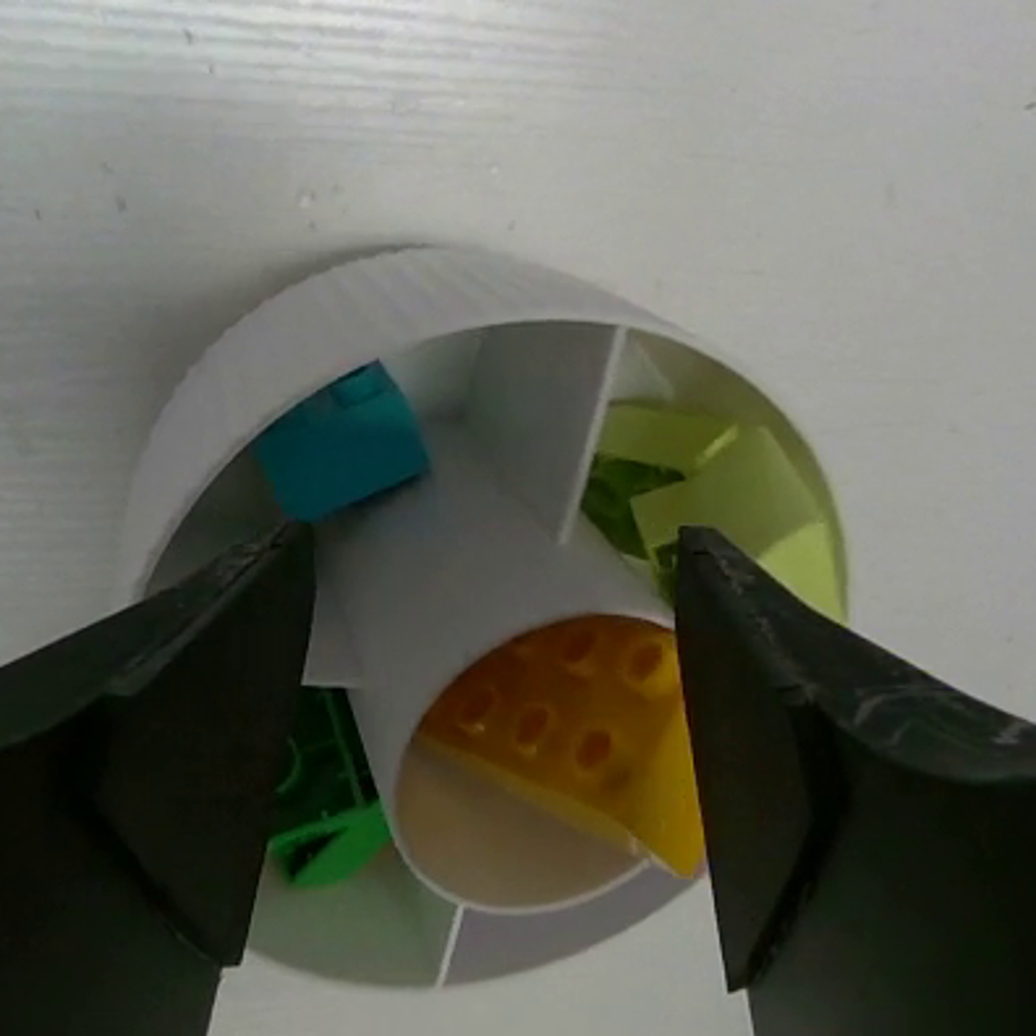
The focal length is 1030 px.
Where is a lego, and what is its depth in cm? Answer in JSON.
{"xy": [346, 446], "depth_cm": 21.2}
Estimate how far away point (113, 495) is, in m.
0.25
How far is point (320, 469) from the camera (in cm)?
21.1
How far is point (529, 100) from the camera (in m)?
0.26
